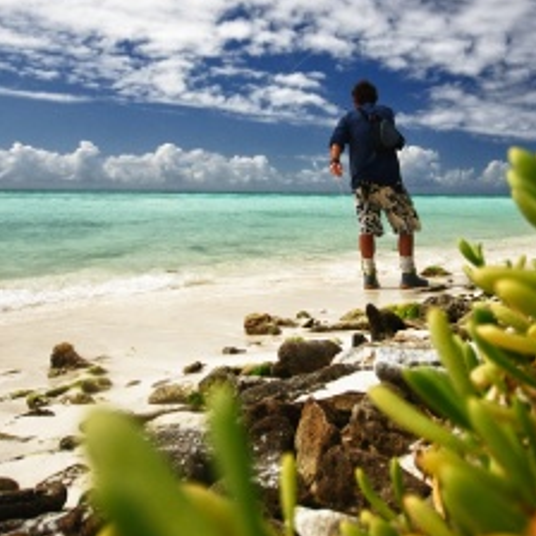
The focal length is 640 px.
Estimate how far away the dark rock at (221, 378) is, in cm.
360.5
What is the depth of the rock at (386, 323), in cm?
435.2
